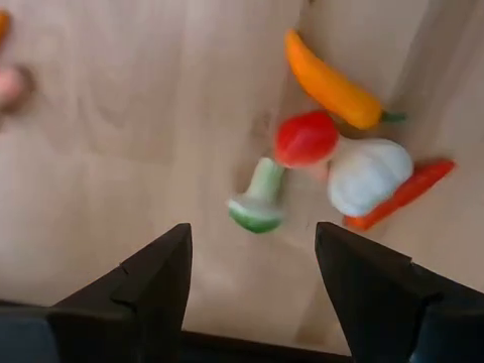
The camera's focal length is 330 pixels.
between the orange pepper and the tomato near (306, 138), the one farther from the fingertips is the orange pepper.
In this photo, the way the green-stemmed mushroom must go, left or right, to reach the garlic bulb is right.
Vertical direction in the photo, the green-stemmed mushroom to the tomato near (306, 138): up.
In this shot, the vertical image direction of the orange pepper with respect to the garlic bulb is up.
